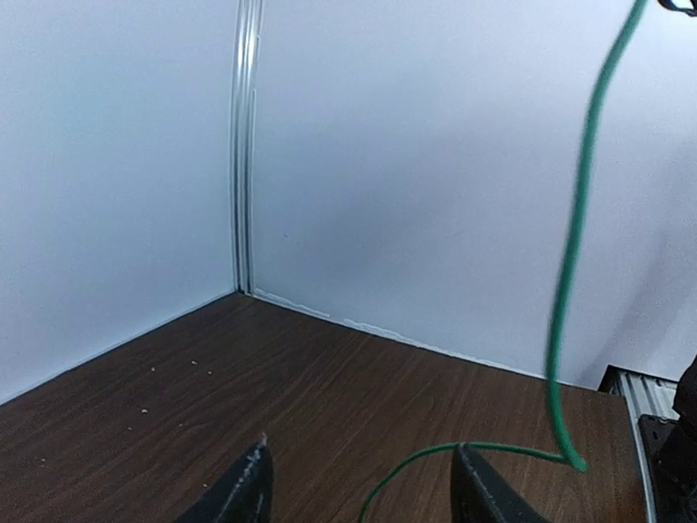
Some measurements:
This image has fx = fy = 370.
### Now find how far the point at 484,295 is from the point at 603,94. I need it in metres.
0.351 metres.

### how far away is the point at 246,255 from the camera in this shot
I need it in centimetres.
72.8 centimetres.

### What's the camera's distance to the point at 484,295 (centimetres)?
54.4 centimetres.

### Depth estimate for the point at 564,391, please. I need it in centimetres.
43.4 centimetres.

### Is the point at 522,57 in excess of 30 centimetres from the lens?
Yes.

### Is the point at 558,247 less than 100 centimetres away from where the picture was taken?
Yes.

